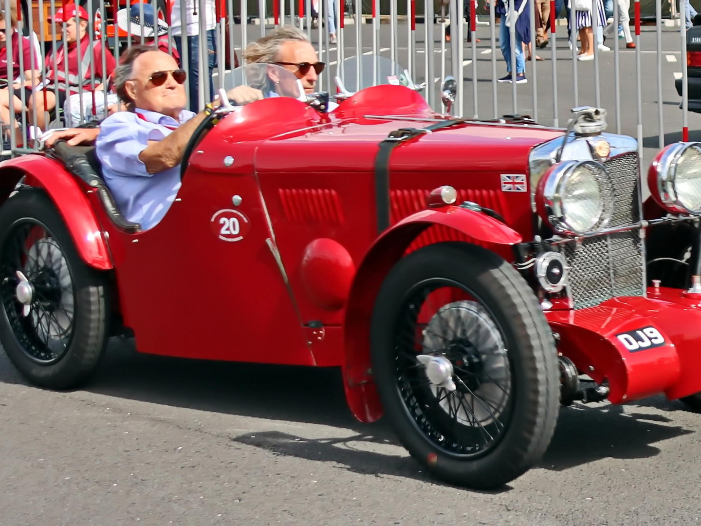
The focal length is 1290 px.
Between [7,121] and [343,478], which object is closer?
[343,478]

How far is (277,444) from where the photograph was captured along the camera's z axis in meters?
4.40

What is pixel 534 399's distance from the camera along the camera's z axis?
3597 millimetres

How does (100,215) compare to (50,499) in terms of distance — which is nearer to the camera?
(50,499)

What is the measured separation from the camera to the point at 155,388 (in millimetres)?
5256

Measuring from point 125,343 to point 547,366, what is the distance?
2.88m

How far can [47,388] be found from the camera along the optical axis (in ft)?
17.2

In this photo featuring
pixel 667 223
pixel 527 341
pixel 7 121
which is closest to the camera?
pixel 527 341

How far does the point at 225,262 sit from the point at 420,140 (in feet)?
2.93

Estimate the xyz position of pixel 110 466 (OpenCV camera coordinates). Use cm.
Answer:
(-78, 67, 424)

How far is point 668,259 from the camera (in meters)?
4.51

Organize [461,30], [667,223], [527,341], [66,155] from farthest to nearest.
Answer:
1. [461,30]
2. [66,155]
3. [667,223]
4. [527,341]

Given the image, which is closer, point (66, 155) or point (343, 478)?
point (343, 478)

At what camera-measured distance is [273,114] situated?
4.80 meters

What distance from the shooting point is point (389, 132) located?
14.6ft

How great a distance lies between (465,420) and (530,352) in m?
0.41

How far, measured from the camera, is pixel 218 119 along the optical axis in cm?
475

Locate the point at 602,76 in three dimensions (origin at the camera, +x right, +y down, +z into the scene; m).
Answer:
(3.44, -2.55, 17.44)

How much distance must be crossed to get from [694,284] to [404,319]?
1032mm

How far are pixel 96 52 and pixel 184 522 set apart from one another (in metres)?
6.97

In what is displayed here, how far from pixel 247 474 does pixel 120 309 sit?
4.11 feet

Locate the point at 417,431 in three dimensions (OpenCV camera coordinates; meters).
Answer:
(0.21, 0.52, 3.98)

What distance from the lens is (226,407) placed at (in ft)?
16.1
